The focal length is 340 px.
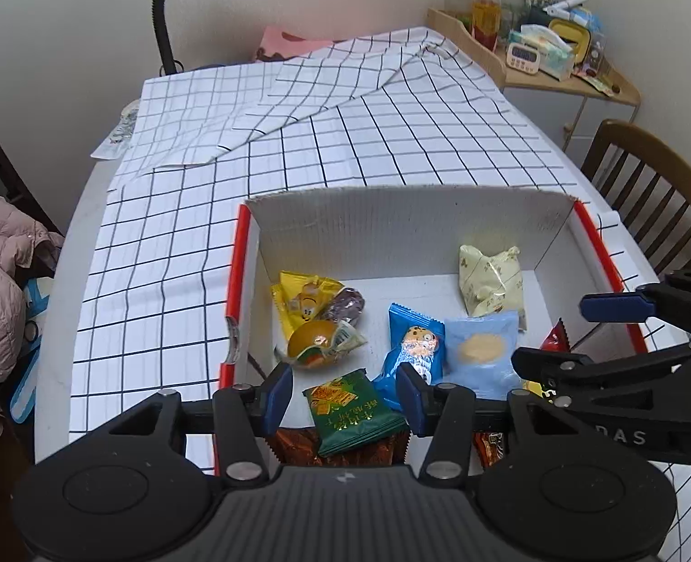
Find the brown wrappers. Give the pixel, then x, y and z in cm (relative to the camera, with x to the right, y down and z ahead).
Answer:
(303,446), at (-2.5, 9.9, 18.6)

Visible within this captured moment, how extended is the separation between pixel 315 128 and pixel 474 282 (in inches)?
13.41

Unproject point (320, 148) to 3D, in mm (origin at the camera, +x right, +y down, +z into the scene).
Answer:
(-35, -183, 447)

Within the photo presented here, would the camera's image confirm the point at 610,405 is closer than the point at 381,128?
Yes

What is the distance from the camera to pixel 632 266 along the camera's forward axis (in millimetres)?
333

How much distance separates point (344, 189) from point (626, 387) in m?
0.210

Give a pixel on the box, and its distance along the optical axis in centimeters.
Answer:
(407,232), 27.5 centimeters

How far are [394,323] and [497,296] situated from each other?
89 millimetres

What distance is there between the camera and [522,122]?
1.643ft

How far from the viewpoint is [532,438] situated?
65 millimetres

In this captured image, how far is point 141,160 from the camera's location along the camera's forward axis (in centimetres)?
45.8

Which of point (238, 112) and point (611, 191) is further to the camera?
point (611, 191)

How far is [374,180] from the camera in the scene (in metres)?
0.407

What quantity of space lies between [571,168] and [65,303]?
748 millimetres

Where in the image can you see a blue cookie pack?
[412, 345]

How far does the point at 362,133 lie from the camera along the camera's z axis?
0.468m

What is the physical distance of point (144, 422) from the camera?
77mm

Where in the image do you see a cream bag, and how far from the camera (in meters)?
[491,282], 0.268 meters

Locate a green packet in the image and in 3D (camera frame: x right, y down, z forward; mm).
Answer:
[355, 409], at (6, 79, 199)

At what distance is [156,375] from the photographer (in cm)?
27.3

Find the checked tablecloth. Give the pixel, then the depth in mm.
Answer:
(348,140), 457 mm

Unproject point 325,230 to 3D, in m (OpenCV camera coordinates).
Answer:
(-0.016, -0.040, 0.268)

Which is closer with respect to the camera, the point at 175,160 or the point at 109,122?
the point at 175,160
